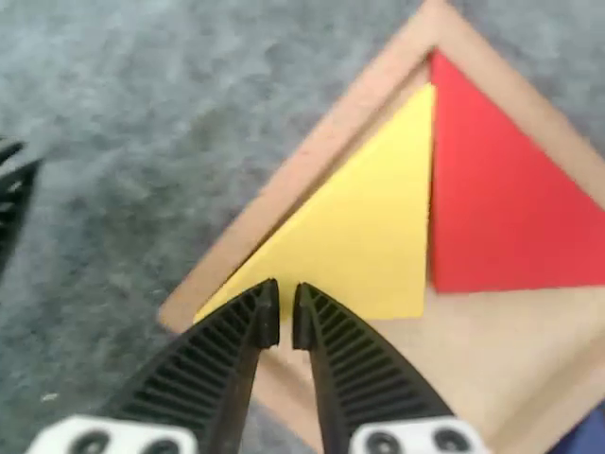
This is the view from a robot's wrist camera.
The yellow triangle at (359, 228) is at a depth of 12.8 centimetres.
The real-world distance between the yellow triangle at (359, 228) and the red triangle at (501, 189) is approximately 4.4 centimetres.
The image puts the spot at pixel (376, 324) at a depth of 14.1 centimetres.
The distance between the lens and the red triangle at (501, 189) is 12.9 centimetres.
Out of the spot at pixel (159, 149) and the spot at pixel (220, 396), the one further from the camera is the spot at pixel (159, 149).
